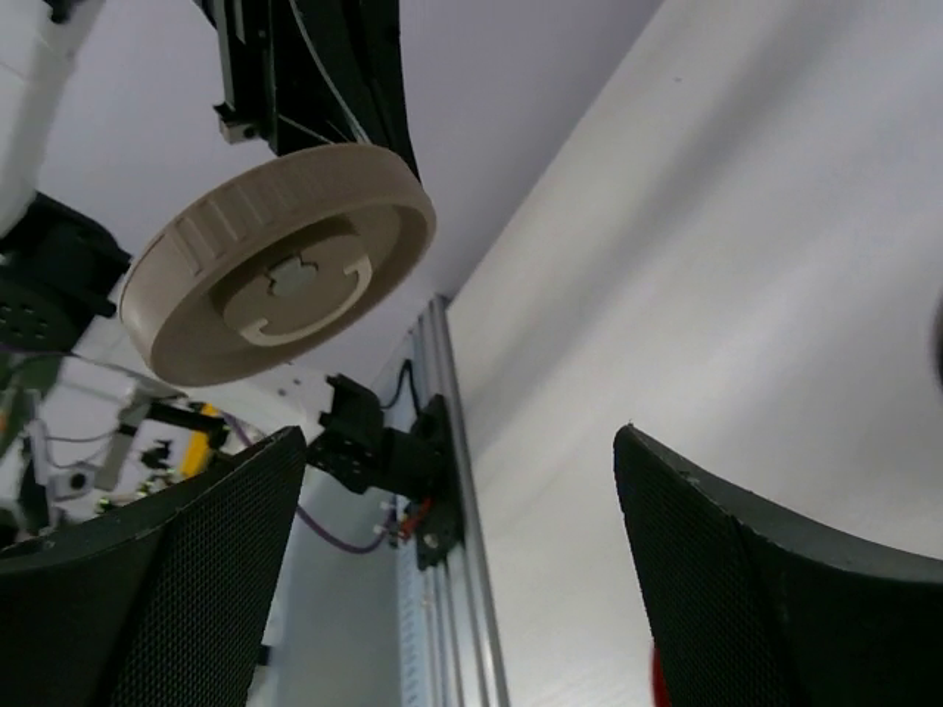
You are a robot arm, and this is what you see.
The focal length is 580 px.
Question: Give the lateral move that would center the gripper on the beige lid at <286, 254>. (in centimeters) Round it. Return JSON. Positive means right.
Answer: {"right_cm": -6}

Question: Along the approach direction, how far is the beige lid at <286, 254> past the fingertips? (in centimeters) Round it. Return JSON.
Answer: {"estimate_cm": 7}

